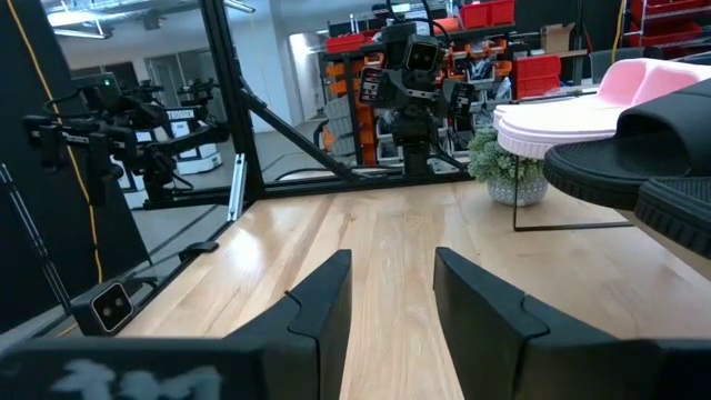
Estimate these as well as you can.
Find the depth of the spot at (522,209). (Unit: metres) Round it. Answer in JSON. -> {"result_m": 0.56}
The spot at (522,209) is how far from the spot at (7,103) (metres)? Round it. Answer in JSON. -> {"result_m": 2.32}
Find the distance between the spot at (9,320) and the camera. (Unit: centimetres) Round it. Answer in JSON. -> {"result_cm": 185}
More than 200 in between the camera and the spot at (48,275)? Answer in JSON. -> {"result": false}
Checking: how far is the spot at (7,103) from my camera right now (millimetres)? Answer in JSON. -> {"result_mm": 1723}
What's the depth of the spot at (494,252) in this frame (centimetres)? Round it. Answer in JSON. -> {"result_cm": 46}
